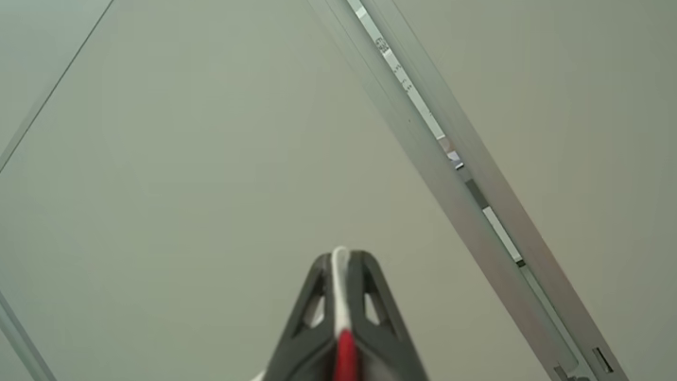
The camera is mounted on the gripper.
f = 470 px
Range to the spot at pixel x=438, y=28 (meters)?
0.492 m
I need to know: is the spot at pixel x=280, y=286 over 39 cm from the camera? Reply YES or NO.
YES
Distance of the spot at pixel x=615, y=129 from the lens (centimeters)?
44.6 cm
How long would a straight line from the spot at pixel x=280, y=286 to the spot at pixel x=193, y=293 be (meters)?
0.158 m
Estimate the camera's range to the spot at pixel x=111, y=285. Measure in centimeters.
76.5 cm
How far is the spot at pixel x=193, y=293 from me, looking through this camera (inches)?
27.5 in
